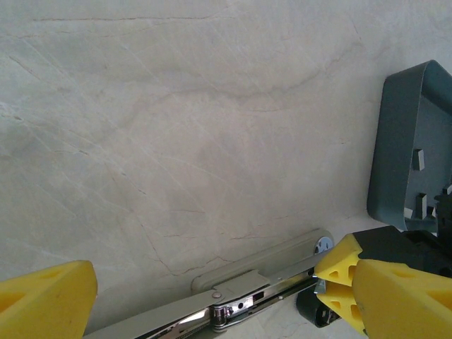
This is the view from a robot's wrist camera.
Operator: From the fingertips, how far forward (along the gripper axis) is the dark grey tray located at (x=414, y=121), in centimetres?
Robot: ~20.4 centimetres
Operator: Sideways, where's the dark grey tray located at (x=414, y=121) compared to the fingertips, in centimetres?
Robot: 19.6 centimetres to the right
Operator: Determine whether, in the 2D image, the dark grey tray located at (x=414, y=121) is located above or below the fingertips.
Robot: above
